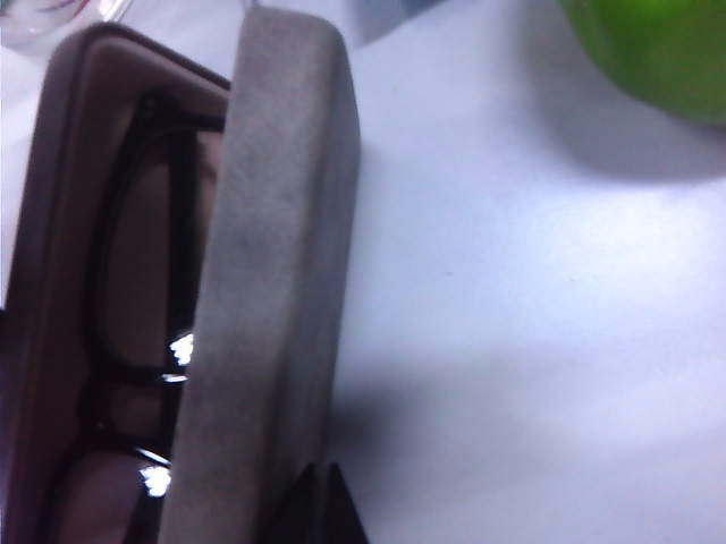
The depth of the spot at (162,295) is 10.3 cm.
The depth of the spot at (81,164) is 9.5 cm.
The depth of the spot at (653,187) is 12.6 cm.
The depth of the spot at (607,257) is 12.8 cm.
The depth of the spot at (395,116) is 14.9 cm.
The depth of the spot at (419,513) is 13.5 cm.
